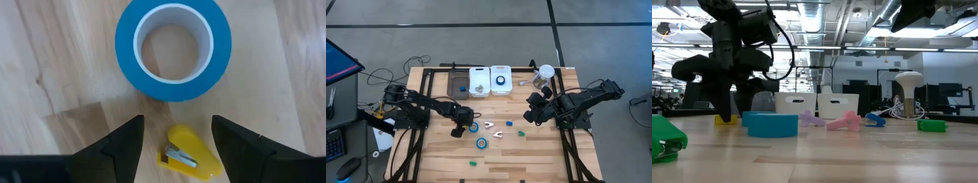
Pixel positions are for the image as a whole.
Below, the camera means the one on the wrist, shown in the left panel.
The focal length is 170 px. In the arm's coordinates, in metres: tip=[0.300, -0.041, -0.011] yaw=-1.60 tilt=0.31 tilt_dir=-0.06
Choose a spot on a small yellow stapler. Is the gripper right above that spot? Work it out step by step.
Small yellow stapler: at (188, 155)
Going straight down, the gripper lands at: (179, 121)
Gap right in the picture ≈ 0.005 m
Gap up in the picture ≈ -0.020 m
Picture right, in the arm's axes = (cos(yaw), sin(yaw)) = (cos(-1.60), sin(-1.60)) = (-0.029, -1.000)
Picture up, in the arm's axes = (-sin(yaw), cos(yaw)) = (1.000, -0.029)
Move = gap right × picture right + gap up × picture up = 0.005 × (-0.029, -1.000) + (-0.020) × (1.000, -0.029) = (-0.020, -0.004) m
Target = tip + move = (0.300, -0.041) + (-0.020, -0.004) = (0.280, -0.045) m
Length of the move = √((-0.020)² + (-0.004)²) = 0.02040 m
Lined up (within 0.02 m)? 0.02040 ≥ 0.02, so no
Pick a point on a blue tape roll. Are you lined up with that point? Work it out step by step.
Blue tape roll: at (173, 48)
Going straight down, the gripper lands at: (179, 121)
Gap right in the picture ≈ -0.003 m
Gap up in the picture ≈ 0.048 m
Picture right, in the arm's axes = (cos(yaw), sin(yaw)) = (cos(-1.60), sin(-1.60)) = (-0.029, -1.000)
Picture up, in the arm's axes = (-sin(yaw), cos(yaw)) = (1.000, -0.029)
Move = gap right × picture right + gap up × picture up = -0.003 × (-0.029, -1.000) + 0.048 × (1.000, -0.029) = (0.048, 0.002) m
Target = tip + move = (0.300, -0.041) + (0.048, 0.002) = (0.348, -0.039) m
Length of the move = √(0.048² + 0.002²) = 0.048 m
Lined up (within 0.02 m)? 0.048 ≥ 0.02, so no
